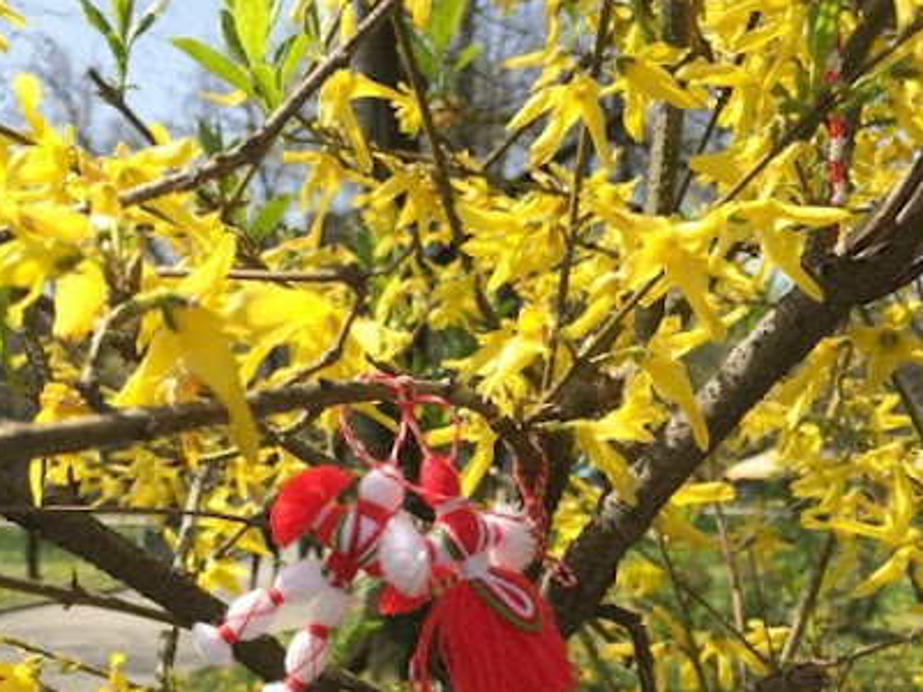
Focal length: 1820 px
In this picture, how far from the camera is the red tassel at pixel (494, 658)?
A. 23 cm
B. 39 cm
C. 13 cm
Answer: B. 39 cm
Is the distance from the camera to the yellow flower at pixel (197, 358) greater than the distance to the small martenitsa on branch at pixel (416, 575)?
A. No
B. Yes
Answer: A. No
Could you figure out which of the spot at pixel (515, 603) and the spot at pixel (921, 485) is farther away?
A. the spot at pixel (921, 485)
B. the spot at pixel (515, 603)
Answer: A. the spot at pixel (921, 485)
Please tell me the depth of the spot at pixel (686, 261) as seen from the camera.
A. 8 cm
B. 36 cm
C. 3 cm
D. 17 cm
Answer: B. 36 cm
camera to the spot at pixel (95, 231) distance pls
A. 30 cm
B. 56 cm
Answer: A. 30 cm
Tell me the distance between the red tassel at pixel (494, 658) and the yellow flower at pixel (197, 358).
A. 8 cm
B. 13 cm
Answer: B. 13 cm
